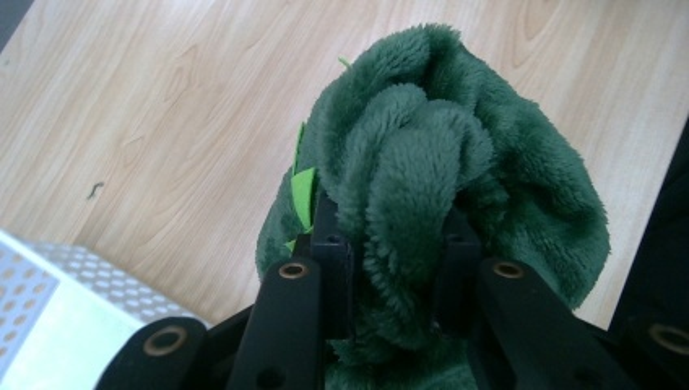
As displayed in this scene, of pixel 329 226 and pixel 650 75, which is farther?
pixel 650 75

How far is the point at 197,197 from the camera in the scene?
1.002 ft

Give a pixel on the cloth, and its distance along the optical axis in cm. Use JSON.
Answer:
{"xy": [423, 187], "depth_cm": 7.3}

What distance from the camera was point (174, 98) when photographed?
323mm

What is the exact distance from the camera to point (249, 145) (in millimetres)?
308

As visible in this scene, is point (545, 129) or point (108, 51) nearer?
point (545, 129)

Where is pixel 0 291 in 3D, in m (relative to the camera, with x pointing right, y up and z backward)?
(-0.256, -0.072, -0.262)

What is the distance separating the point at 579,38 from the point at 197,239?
36.2cm

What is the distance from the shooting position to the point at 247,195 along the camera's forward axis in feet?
0.986

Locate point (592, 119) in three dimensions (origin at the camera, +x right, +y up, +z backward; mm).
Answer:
(197, 60, -279)

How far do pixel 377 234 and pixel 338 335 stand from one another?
0.024 meters

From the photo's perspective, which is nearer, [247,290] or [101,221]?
[247,290]

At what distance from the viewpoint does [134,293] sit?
0.863 feet

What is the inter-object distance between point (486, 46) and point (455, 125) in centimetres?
26.7

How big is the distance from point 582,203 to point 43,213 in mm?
408

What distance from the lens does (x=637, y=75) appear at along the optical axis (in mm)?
281

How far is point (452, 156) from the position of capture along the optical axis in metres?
0.074

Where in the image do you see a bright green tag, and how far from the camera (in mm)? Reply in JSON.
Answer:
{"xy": [301, 195], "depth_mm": 99}

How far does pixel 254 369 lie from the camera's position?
0.049 metres
